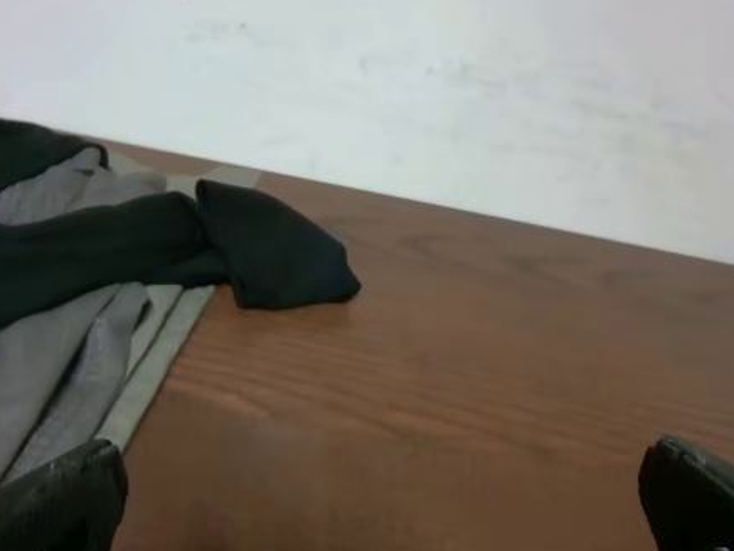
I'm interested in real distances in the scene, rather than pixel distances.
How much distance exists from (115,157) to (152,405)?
0.297m

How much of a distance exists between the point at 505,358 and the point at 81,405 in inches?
11.00

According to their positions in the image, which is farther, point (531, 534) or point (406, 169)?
point (406, 169)

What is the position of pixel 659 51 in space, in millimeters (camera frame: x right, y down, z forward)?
(292, -224, 530)

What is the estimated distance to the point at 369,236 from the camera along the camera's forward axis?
52.8 centimetres

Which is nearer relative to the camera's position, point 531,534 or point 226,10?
point 531,534

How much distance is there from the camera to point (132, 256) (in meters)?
0.358

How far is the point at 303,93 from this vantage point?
568mm

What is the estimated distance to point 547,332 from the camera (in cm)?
44.8

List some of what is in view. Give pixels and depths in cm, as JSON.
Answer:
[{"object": "black garment", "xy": [44, 246], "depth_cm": 33.1}]

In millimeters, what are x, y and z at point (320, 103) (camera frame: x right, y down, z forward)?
(-48, -180, 573)

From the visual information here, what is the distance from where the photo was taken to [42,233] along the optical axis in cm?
33.9

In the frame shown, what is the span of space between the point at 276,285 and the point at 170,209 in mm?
96

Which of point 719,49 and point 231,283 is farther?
point 719,49

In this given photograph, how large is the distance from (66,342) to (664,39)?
57.5 centimetres

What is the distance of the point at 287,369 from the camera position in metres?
0.354

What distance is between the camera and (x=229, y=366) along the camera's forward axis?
0.347 m

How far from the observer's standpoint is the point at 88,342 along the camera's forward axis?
1.010 ft
